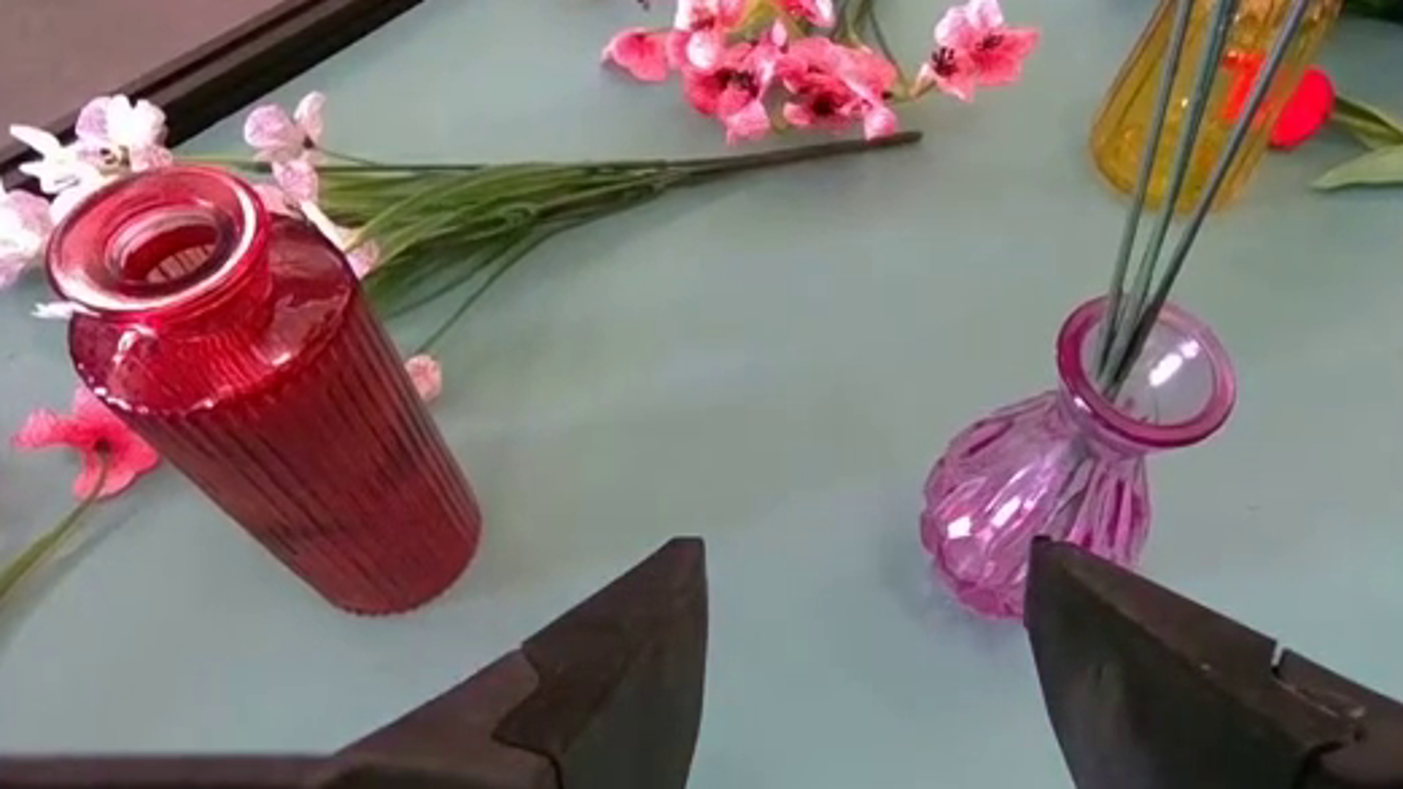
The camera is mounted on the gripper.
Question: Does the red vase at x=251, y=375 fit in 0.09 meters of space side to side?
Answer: yes

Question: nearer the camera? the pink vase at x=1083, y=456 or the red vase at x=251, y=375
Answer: the red vase

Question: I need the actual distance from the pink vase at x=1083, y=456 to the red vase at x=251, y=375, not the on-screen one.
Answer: 0.17 meters

